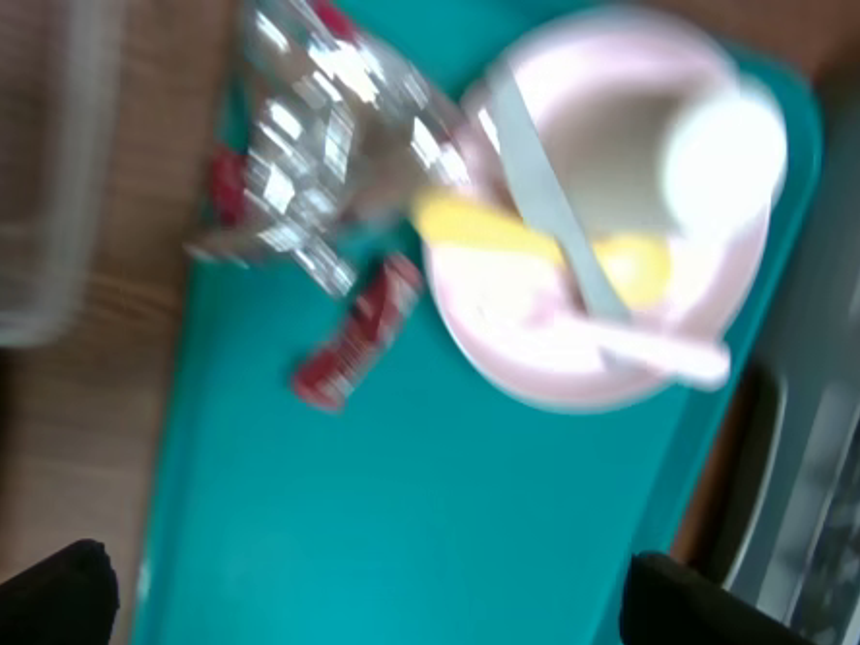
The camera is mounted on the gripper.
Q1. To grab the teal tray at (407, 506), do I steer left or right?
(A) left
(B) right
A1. (B)

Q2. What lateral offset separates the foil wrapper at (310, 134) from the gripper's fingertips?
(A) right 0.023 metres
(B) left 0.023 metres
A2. (B)

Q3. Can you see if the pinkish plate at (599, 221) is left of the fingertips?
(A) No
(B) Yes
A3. (A)

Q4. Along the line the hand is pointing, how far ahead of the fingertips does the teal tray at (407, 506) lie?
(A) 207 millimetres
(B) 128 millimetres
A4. (A)

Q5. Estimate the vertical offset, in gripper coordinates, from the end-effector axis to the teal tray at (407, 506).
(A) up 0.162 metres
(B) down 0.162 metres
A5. (B)

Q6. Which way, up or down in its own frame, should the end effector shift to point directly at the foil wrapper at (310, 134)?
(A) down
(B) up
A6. (B)

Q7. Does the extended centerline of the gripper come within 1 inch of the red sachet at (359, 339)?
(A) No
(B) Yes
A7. (A)

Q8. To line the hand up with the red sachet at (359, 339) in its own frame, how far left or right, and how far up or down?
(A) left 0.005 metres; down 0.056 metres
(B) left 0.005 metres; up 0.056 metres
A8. (A)

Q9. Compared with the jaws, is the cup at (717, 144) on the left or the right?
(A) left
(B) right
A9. (B)

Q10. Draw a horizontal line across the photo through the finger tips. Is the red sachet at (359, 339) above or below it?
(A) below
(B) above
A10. (B)

